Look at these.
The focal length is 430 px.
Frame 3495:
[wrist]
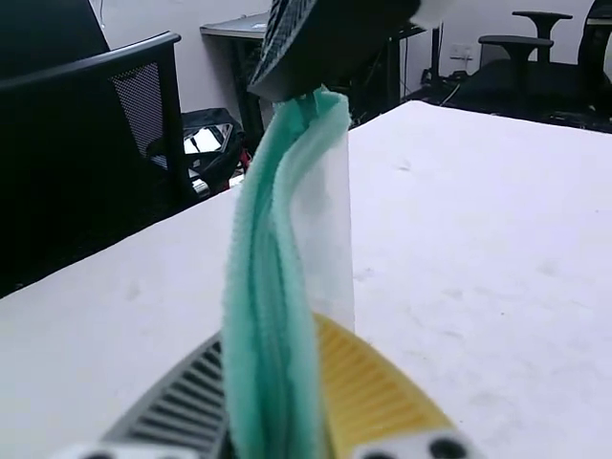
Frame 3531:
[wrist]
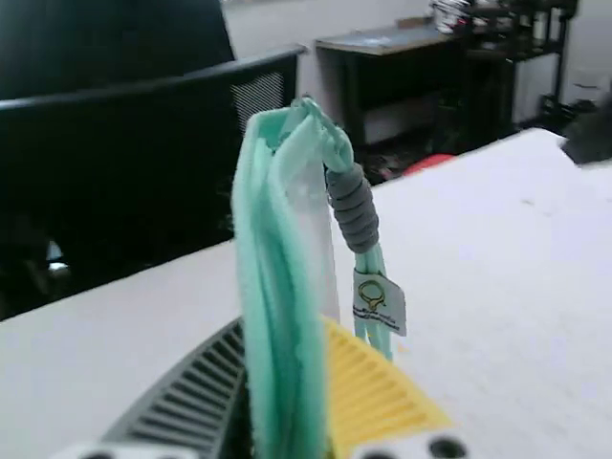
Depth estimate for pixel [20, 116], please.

51.9 cm

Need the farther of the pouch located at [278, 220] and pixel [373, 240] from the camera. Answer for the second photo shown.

Pixel [373, 240]

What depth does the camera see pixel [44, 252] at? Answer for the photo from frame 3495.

67.9 cm

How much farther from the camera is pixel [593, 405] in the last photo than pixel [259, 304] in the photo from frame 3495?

16.5 cm

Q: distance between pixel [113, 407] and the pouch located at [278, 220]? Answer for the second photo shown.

32.8 cm

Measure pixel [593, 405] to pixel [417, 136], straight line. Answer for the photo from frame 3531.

266.9 cm

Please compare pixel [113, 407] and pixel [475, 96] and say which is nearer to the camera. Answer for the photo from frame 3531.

Pixel [113, 407]

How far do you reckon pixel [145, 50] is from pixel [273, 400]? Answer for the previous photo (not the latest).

61.0 cm

